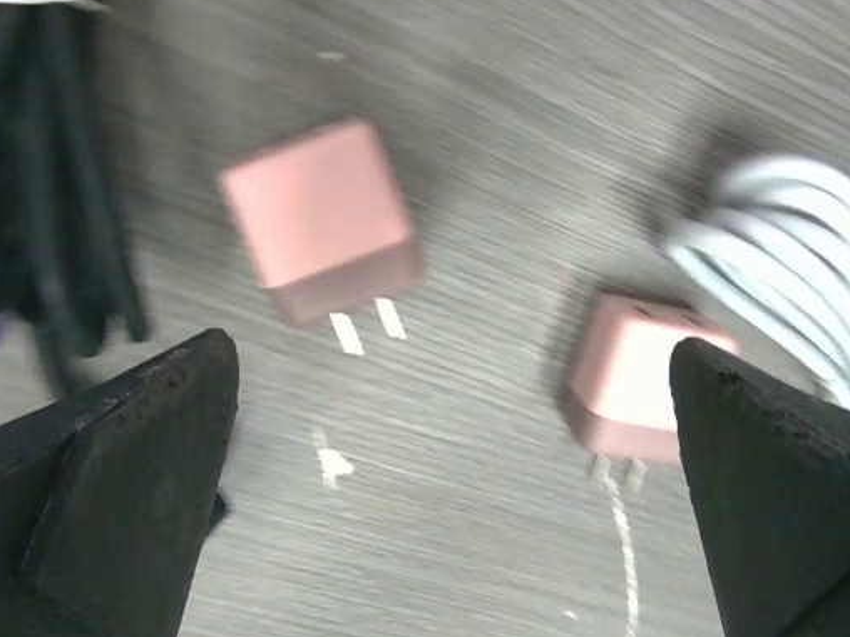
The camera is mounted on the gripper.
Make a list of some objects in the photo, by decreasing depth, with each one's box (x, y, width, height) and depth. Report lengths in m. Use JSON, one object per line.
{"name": "pink power adapter", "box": [564, 294, 174, 196], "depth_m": 0.215}
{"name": "pink power adapter", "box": [219, 119, 206, 235], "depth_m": 0.183}

